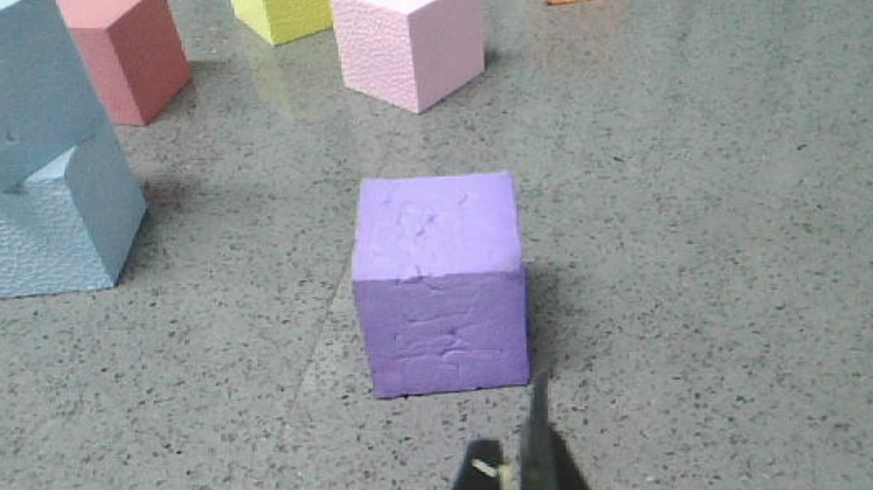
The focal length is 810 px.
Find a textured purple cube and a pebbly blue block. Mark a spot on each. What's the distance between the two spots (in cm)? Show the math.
Textured purple cube: pixel (439, 279), depth: about 27.0 cm
Pebbly blue block: pixel (40, 106), depth: about 32.5 cm
Offset in the image plane: about 17.6 cm
Depth offset = 32.5 - 27.0 = 5.5 cm
Total distance = sqrt(offset in the image plane^2 + depth offset^2) = sqrt(17.6^2 + 5.5^2) = 18.4 cm
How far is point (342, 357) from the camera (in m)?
0.324
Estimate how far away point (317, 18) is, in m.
0.549
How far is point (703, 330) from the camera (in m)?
0.325
